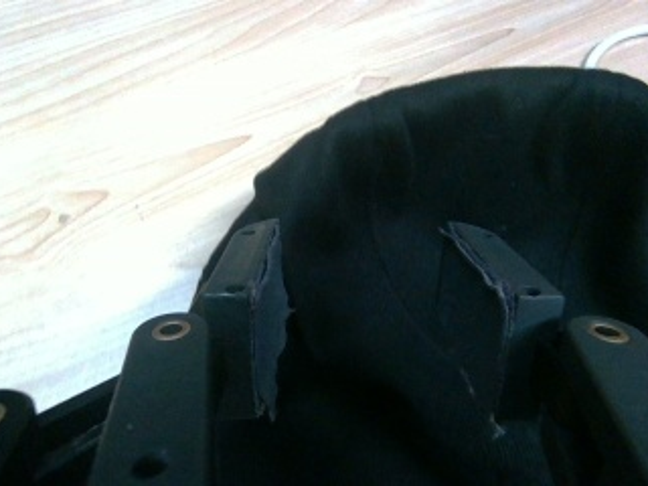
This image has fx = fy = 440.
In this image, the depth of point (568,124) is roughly 147 millimeters.
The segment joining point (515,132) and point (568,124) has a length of 17 millimeters.
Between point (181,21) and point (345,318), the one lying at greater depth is point (181,21).
